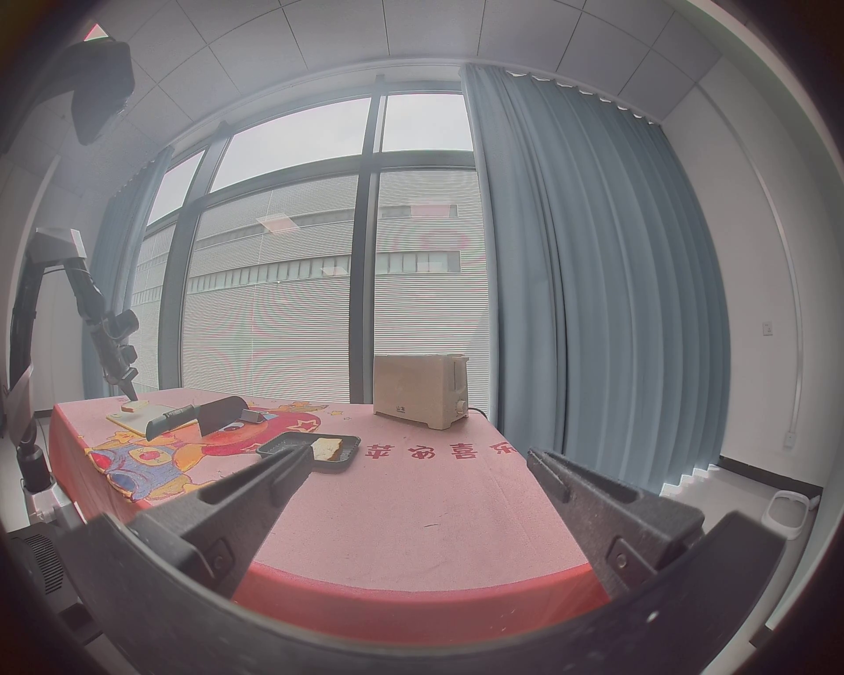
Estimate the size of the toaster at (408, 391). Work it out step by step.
Physical size ≈ 23.8 cm
Edge pixels: (373, 392), (467, 391)
Size in pixels = √((467 - 373)² + (392 - 391)²) = 94 px
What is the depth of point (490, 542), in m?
0.157
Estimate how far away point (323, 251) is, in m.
1.078
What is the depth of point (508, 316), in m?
0.821
